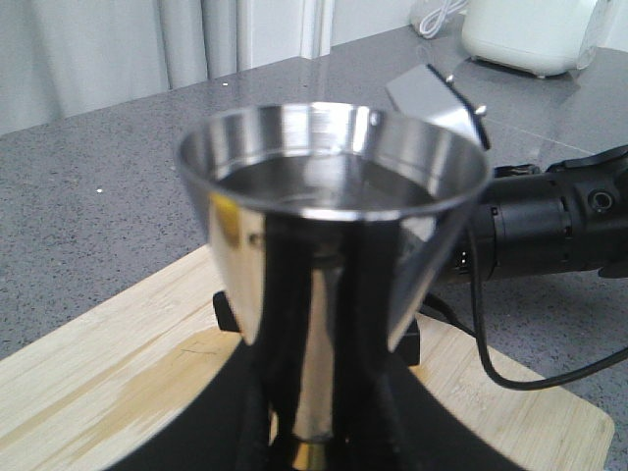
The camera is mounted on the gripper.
Operator: From where this photo was taken, how far away is point (264,93)?
Robot: Approx. 67.2 centimeters
Operator: How far off is point (325,430) from whoever took this picture?
Robot: Approx. 8.3 centimeters
Operator: Give me the range from the camera to point (378,344).
Robot: Approx. 7.5 centimeters
Operator: From where this photo was taken, how far away is point (207,335)?
Robot: Approx. 29.8 centimeters
